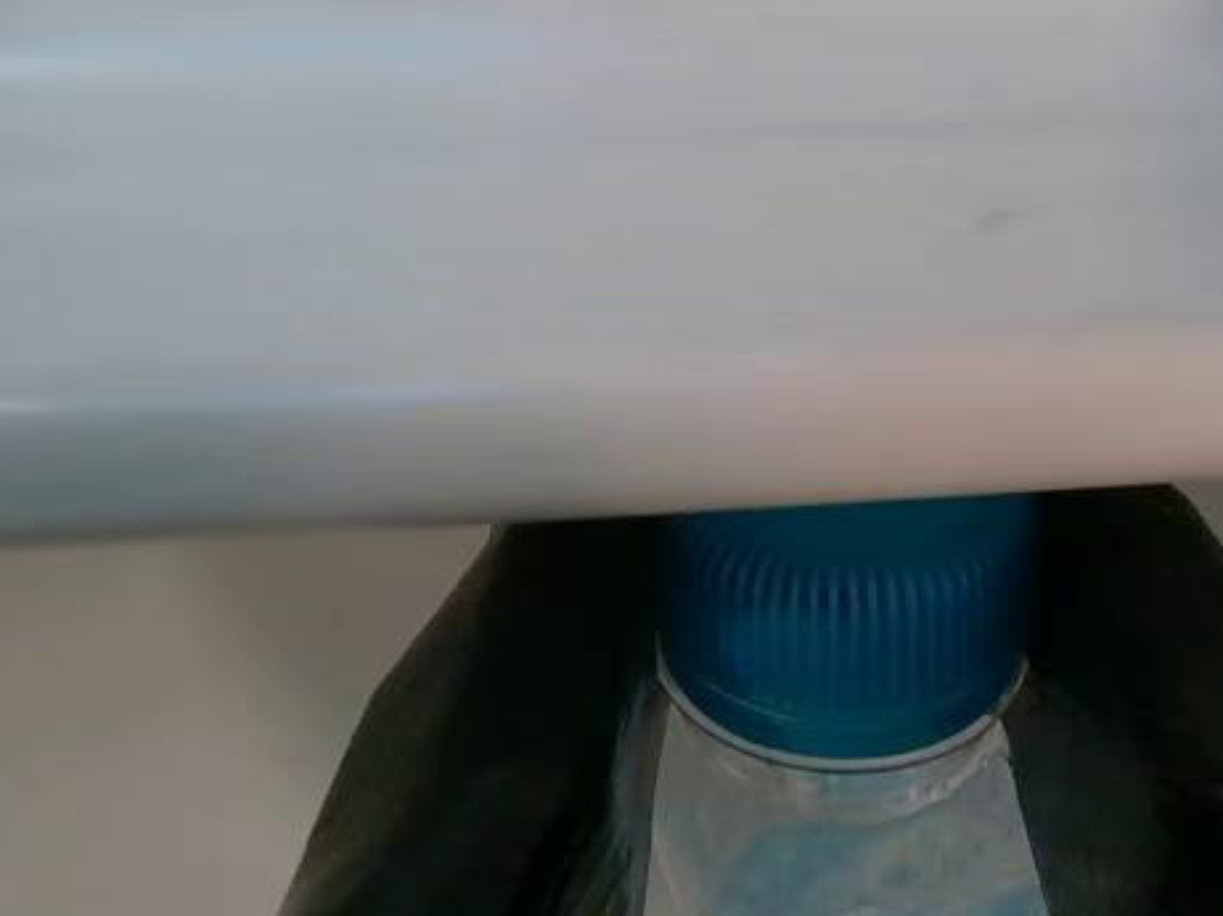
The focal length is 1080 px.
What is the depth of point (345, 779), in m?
0.067
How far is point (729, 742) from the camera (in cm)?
7.7
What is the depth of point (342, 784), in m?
0.066
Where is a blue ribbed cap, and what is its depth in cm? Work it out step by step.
Pixel: (840, 623)
Edges: (843, 507), (857, 758)
Size in pixels = √((857 − 843)² + (758 − 507)²) = 251 px
Real size ≈ 1.8 cm
Depth = focal length × real size ÷ size in pixels = 1080 × 1.8 ÷ 251 = 7.7 cm
